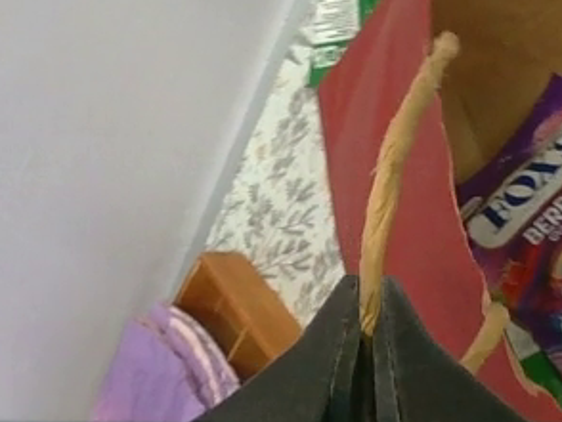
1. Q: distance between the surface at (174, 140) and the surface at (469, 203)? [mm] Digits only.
312
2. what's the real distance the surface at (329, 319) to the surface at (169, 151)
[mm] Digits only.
583
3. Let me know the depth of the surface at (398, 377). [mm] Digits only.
91
